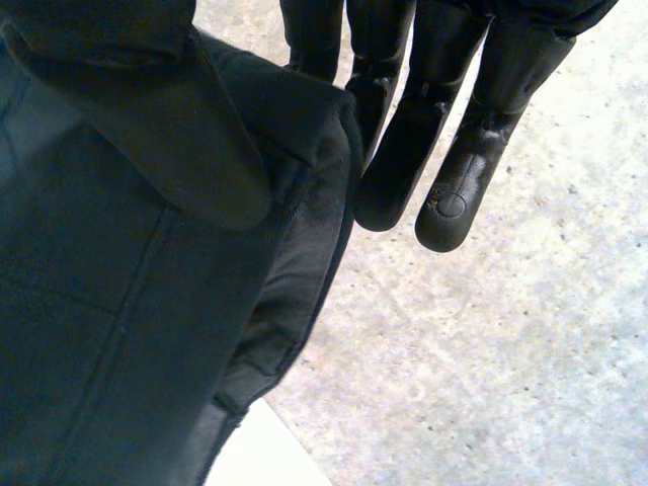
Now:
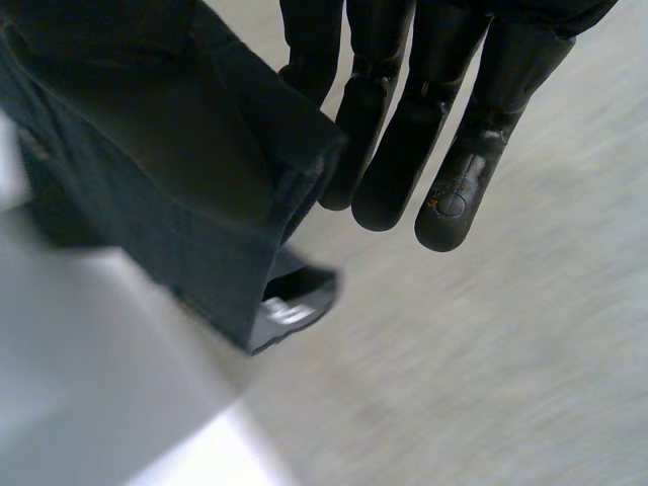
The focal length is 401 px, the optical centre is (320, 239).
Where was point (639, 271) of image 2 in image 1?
[542, 214]
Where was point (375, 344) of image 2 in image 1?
[336, 275]
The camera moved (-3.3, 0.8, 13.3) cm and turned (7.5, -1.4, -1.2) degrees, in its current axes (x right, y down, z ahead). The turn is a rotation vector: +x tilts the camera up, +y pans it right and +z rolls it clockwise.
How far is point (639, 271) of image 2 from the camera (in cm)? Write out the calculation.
Same point in image 1: (542, 214)
Lens distortion: small
Corrected for the turn = (542, 214) rotated by (-7.5, 1.4, 1.2) degrees = (555, 271)
Shift in x = 555 - 639 = -84 px
Pixels from centre = 555 - 320 = 235 px
Depth = (focal length · move right - pixels from centre · move ahead) / shift = (401 · (-3.3) - 235 · 13.3) / (-84) = (-1323.3 - 3125.5) / (-84) = -4448.8 / (-84) = 53.0 cm
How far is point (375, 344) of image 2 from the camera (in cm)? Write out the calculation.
Same point in image 1: (336, 275)
Lens distortion: small
Corrected for the turn = (336, 275) rotated by (-7.5, 1.4, 1.2) degrees = (345, 329)
Shift in x = 345 - 375 = -30 px
Pixels from centre = 345 - 320 = 25 px
Depth = (focal length · move right - pixels from centre · move ahead) / shift = (401 · (-3.3) - 25 · 13.3) / (-30) = (-1323.3 - 332.5) / (-30) = -1655.8 / (-30) = 55.2 cm
